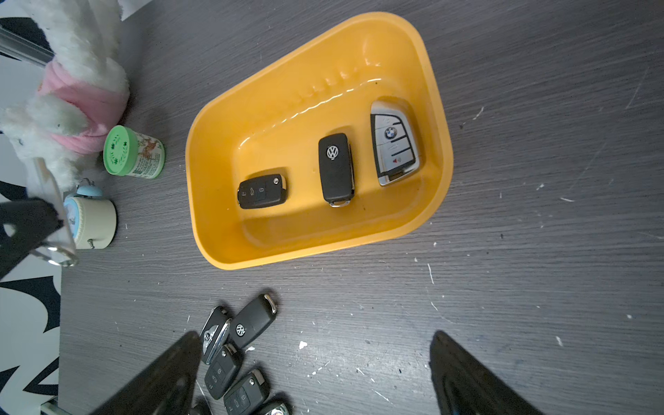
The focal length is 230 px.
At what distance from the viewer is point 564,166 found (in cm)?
17.4

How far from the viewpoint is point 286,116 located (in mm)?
270

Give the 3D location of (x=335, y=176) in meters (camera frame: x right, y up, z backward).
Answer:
(0.013, 0.029, -0.231)

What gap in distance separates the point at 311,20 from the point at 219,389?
1.415 ft

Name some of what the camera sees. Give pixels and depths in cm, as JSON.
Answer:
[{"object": "silver-edged fob", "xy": [394, 143], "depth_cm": 21.1}, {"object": "black badged key", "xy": [336, 168], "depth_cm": 23.1}, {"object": "black flip key", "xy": [261, 191], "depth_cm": 26.5}]

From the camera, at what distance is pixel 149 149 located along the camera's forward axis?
35.7 cm

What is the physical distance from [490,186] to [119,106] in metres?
0.542

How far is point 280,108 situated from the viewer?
0.259 metres

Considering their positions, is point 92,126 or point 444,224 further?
point 92,126

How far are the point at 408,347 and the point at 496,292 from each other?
0.285 feet

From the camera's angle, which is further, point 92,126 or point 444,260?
point 92,126

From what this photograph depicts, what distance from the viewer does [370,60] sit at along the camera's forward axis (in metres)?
0.209

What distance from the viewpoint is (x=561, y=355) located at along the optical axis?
17.0 cm

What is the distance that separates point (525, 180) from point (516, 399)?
17.9 cm

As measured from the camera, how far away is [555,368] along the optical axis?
17.1cm

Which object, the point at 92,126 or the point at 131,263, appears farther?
the point at 131,263

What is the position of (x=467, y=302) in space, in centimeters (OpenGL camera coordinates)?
(12.3, -7.4, -19.6)

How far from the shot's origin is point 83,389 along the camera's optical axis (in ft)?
1.533
